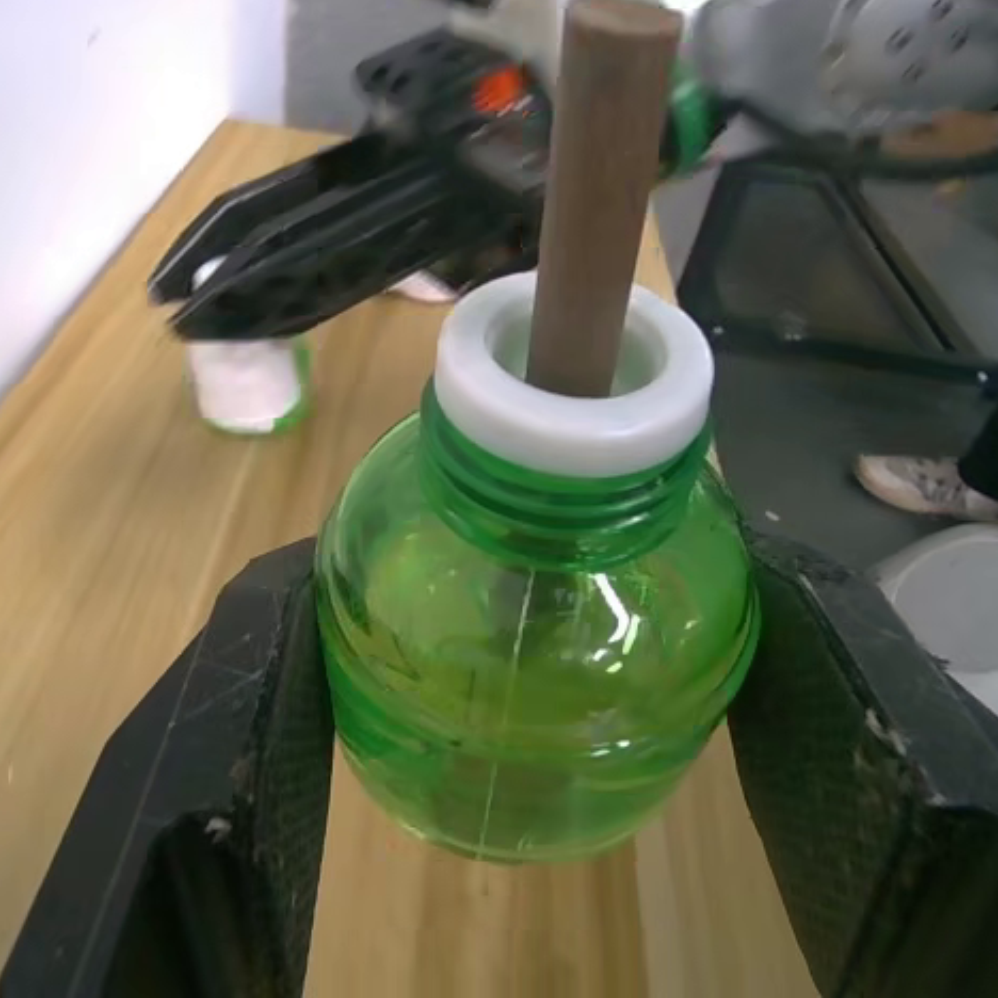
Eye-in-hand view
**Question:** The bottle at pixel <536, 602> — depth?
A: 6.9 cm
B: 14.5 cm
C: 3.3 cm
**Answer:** A: 6.9 cm

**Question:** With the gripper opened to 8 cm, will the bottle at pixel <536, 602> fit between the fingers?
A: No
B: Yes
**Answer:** B: Yes

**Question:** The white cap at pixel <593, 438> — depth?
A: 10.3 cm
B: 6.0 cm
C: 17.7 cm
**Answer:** B: 6.0 cm

